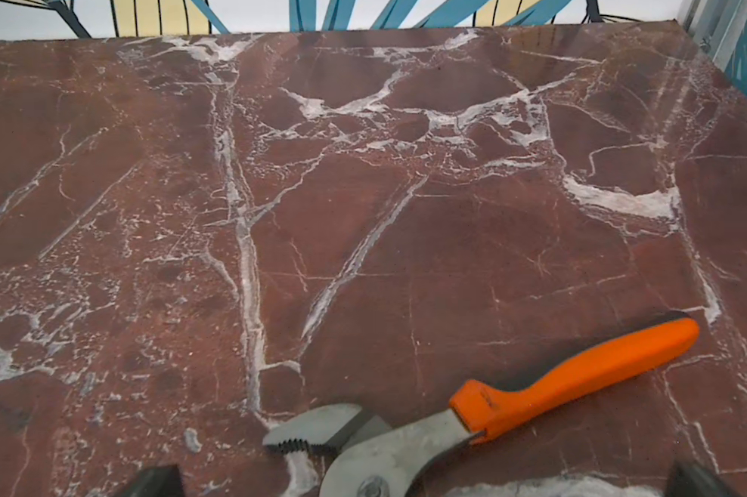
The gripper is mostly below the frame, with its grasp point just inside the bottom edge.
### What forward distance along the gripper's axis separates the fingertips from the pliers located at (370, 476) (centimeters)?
5.3 cm or so.

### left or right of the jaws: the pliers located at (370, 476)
Left!

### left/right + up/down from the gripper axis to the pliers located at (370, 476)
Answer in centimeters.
It's 1.8 cm left and 6.8 cm down in the gripper's frame.

